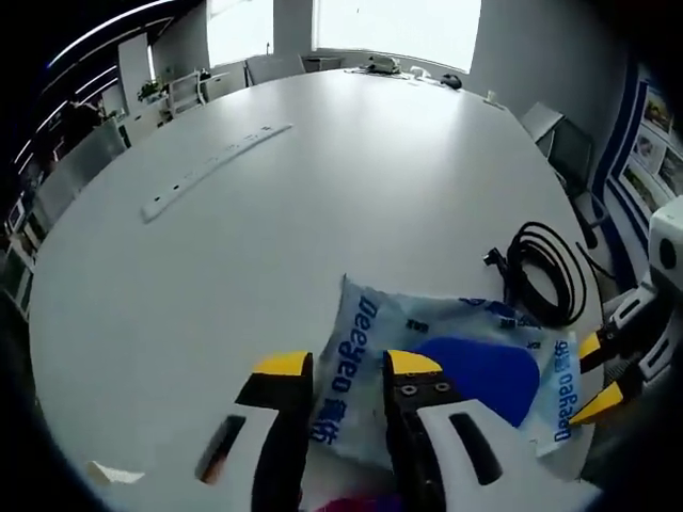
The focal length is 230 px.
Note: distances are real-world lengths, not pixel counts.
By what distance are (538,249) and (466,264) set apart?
110mm

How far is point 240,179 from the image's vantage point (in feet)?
0.811

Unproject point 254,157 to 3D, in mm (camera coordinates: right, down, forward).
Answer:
(-135, -139, 282)

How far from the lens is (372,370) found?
119 millimetres

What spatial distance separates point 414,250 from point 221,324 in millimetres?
166

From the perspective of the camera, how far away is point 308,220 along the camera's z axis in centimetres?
20.6

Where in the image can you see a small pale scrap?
(107, 473)

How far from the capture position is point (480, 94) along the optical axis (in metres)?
1.424

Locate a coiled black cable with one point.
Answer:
(544,272)

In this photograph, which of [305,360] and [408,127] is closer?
[305,360]

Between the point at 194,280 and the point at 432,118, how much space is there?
1.846 ft

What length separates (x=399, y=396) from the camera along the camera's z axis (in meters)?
0.071

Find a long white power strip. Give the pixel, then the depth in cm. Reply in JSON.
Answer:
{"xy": [210, 163], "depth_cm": 27.5}

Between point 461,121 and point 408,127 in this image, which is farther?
point 461,121

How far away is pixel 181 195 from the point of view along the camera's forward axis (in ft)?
0.755

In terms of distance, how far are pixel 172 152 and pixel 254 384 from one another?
48.8 cm

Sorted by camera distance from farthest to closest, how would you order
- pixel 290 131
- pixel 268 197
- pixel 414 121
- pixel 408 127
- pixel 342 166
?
pixel 414 121, pixel 408 127, pixel 290 131, pixel 342 166, pixel 268 197

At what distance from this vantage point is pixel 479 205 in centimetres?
23.9

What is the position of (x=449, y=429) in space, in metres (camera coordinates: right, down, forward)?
(0.031, 0.053, 0.048)

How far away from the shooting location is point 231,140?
1.072 feet
